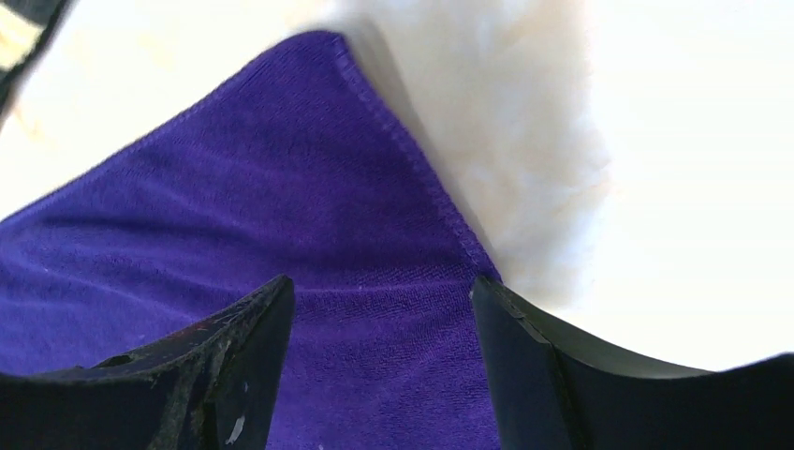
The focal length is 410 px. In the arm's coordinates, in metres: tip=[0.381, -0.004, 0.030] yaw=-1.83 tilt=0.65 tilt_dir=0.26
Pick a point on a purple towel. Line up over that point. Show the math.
Purple towel: at (282, 183)
Going straight down, the gripper lands at: (407, 260)
Offset right in the image ≈ -0.056 m
Offset up in the image ≈ 0.029 m
Image right, in the arm's axes = (cos(yaw), sin(yaw)) = (cos(-1.83), sin(-1.83)) = (-0.256, -0.967)
Image up, in the arm's axes = (-sin(yaw), cos(yaw)) = (0.967, -0.256)
Move = offset right · image right + offset up · image up = -0.056 · (-0.256, -0.967) + 0.029 · (0.967, -0.256) = (0.042, 0.047) m
Goal = tip + move = (0.381, -0.004) + (0.042, 0.047) = (0.423, 0.043) m
Length of the move = √(0.042² + 0.047²) = 0.063 m
Lined up before moving (within 0.02 m)? 0.063 ≥ 0.02, so no
